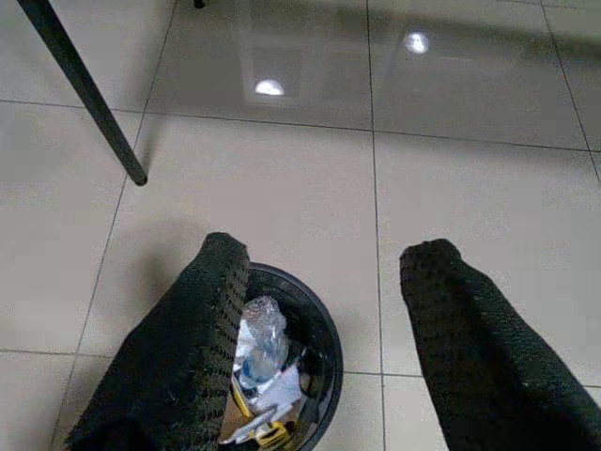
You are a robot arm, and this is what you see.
From the viewpoint of this photo, the point at (468, 281) is 0.077 meters away.
The camera sees the point at (385, 386) at a depth of 0.675 meters.
Looking through the camera, the point at (101, 287) is about 0.704 meters away.
In the real scene, the point at (141, 292) and the point at (202, 116) are separated by 0.419 meters, point to point.
From the lens, the point at (378, 197) is about 0.826 meters away.
